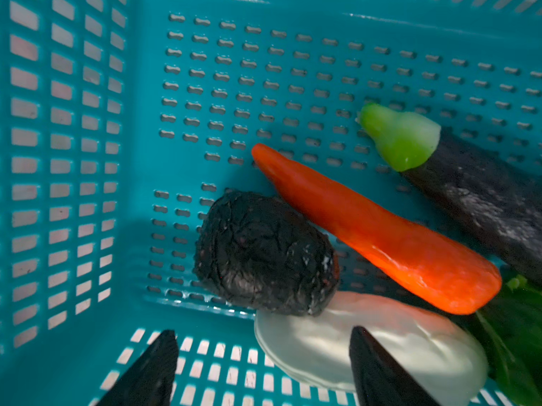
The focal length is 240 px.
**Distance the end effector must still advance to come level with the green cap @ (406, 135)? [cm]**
Approximately 6.4 centimeters.

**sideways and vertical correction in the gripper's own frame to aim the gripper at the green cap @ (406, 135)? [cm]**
7.8 centimeters right / 6.1 centimeters up.

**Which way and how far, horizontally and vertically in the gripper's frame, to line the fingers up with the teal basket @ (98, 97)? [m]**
0.083 meters left / 0.078 meters up.

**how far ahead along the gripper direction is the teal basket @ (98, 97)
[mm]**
Approximately 75 millimeters.

